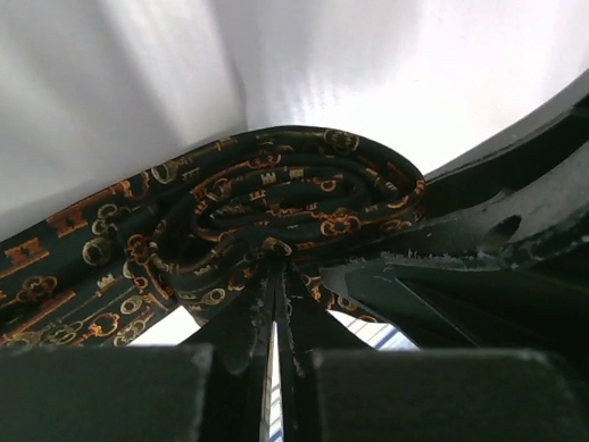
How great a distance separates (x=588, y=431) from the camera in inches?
1.19

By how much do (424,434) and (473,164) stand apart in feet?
0.328

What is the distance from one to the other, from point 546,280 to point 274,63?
0.099m

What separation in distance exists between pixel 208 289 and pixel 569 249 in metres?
0.090

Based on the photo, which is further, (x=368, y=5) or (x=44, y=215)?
(x=368, y=5)

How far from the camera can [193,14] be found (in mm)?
114

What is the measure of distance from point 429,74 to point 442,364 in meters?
0.188

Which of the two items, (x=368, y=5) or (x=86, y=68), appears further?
(x=368, y=5)

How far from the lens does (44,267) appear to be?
11.6cm

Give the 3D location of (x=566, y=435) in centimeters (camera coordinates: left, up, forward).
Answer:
(-1.8, -1.4, 3.0)

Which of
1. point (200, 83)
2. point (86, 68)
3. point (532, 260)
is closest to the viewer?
point (532, 260)

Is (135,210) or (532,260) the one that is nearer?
(532,260)

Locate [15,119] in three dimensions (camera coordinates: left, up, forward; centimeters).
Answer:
(6.6, 2.4, 10.0)

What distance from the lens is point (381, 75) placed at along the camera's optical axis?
0.177m

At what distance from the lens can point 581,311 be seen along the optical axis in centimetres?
8.5

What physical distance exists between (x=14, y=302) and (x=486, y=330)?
12.0 cm

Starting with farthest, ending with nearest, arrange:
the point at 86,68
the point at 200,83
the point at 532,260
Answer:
1. the point at 200,83
2. the point at 86,68
3. the point at 532,260

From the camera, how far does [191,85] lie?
125 millimetres

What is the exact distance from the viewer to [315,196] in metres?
0.131

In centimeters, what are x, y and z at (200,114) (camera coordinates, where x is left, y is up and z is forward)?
(2.9, 3.2, 13.2)

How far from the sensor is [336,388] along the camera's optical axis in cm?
3.1

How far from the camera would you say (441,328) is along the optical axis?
0.382 feet

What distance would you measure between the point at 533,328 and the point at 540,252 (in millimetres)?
28
